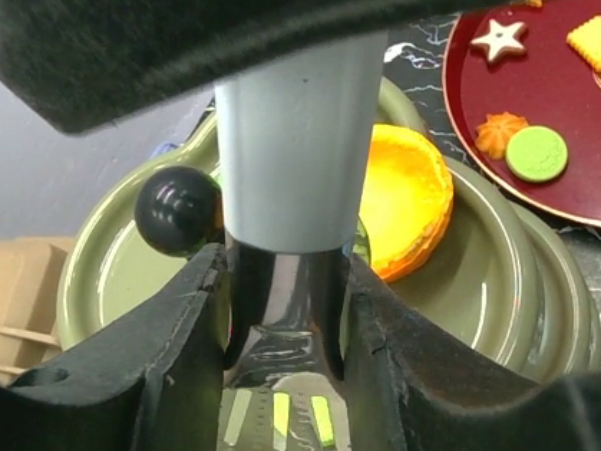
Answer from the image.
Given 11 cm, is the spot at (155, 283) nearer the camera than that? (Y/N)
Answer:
N
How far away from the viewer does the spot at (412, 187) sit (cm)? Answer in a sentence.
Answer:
The distance between the lens and the spot at (412, 187) is 21.6 cm.
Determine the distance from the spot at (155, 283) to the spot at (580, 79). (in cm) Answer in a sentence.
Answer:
Measured in 3D, the distance from the spot at (155, 283) to the spot at (580, 79) is 39.0 cm.
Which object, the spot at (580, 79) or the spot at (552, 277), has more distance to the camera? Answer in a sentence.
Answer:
For the spot at (580, 79) versus the spot at (552, 277), the deeper object is the spot at (580, 79).
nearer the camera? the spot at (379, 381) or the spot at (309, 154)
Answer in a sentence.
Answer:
Of the spot at (379, 381) and the spot at (309, 154), the one in front from the camera's view is the spot at (379, 381).
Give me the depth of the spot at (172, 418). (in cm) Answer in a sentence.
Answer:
Looking through the camera, the spot at (172, 418) is about 7.1 cm away.
